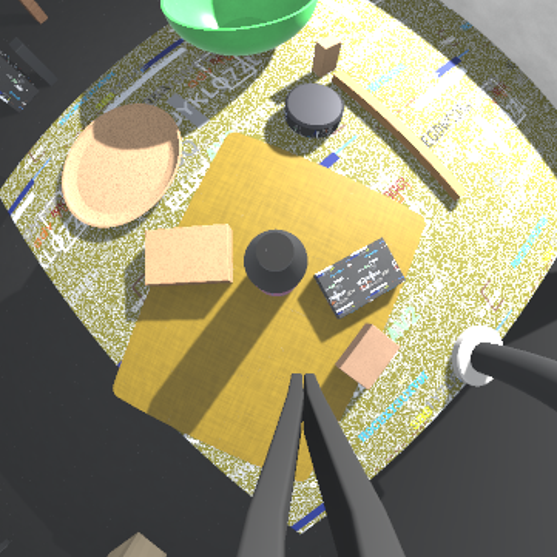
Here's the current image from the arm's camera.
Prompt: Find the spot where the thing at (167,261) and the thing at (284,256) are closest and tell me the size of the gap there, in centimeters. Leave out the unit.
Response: 3

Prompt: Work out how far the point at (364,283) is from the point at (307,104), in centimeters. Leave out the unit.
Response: 26

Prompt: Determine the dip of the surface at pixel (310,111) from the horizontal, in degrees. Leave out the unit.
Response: 0

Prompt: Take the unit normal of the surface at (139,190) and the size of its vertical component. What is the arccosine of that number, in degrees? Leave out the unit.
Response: 0

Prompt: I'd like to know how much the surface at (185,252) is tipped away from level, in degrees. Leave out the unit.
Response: 0

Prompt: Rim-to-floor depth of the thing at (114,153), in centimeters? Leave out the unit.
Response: 1

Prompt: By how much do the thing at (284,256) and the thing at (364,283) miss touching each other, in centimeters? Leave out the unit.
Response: 2

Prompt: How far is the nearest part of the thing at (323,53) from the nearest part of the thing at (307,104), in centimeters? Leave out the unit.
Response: 4

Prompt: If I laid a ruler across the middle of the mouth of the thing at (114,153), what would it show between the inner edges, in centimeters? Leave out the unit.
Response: 20

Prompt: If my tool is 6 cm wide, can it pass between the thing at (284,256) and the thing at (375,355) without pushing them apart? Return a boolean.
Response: true

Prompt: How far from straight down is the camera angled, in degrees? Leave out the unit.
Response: 5

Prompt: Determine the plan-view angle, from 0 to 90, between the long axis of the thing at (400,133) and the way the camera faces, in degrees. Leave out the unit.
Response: 40

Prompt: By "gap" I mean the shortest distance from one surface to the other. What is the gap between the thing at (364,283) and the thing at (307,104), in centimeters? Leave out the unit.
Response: 17

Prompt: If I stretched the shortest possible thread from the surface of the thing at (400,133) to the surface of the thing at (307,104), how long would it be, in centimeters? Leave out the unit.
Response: 3

